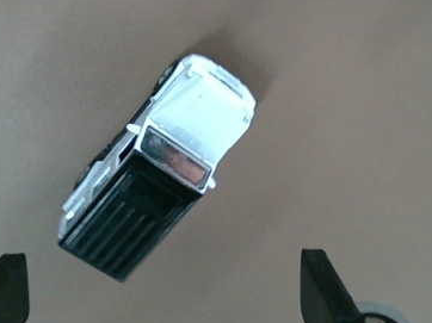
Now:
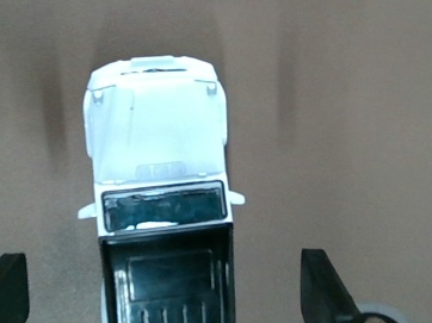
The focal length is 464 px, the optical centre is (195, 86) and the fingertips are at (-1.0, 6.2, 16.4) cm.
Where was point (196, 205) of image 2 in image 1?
[190, 170]
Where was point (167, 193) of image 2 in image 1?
[180, 152]
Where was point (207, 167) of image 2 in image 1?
[210, 155]
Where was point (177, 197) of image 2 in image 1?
[183, 158]
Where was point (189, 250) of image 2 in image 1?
[171, 191]
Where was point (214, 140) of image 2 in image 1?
[226, 145]
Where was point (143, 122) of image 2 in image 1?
[199, 107]
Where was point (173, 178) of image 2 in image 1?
[189, 146]
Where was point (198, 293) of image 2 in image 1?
[157, 214]
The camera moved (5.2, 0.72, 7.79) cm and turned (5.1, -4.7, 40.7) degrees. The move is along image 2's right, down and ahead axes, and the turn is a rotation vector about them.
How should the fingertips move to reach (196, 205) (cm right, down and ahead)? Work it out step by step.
Match in image 1: (190, 170)
Lens distortion: small
Corrected for the turn = (190, 170) rotated by (-5.1, 4.7, -40.7) degrees = (297, 180)
Parallax in x = 297 − 196 = 101 px
Pixels from centre = 297 − 195 = 102 px
Depth = (focal length × move right − pixels from centre × move ahead) ÷ parallax = (464 × 5.2 − 102 × 7.79) ÷ 101 = (2412.8 − 794.58) ÷ 101 = 1618.22 ÷ 101 = 16.0 cm
Right of the camera = (x − centre x) × depth ÷ focal length = (196 − 195) × 16.0 ÷ 464 = 0.0 cm
Down from the camera = (y − centre y) × depth ÷ focal length = (205 − 86) × 16.0 ÷ 464 = 4.1 cm
Offset = (right, down, depth) − fingertips = (0.0, 4.1, 16.0) − (-1.0, 6.2, 16.4) = (1.0, -2.1, -0.4) cm
Between the fingers? no
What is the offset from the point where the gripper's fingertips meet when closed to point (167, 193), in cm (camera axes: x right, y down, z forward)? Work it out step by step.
Match in image 1: (180, 152)
Lens distortion: small
Corrected for the turn = (180, 152) rotated by (-5.1, 4.7, -40.7) degrees = (277, 172)
Parallax in x = 277 − 167 = 110 px
Pixels from centre = 277 − 195 = 82 px
Depth = (focal length × move right − pixels from centre × move ahead) ÷ parallax = (464 × 5.2 − 82 × 7.79) ÷ 110 = (2412.8 − 638.78) ÷ 110 = 1774.02 ÷ 110 = 16.1 cm
Right of the camera = (x − centre x) × depth ÷ focal length = (167 − 195) × 16.1 ÷ 464 = -1.0 cm
Down from the camera = (y − centre y) × depth ÷ focal length = (193 − 86) × 16.1 ÷ 464 = 3.7 cm
Offset = (right, down, depth) − fingertips = (-1.0, 3.7, 16.1) − (-1.0, 6.2, 16.4) = (0.0, -2.5, -0.3) cm
Between the fingers? no
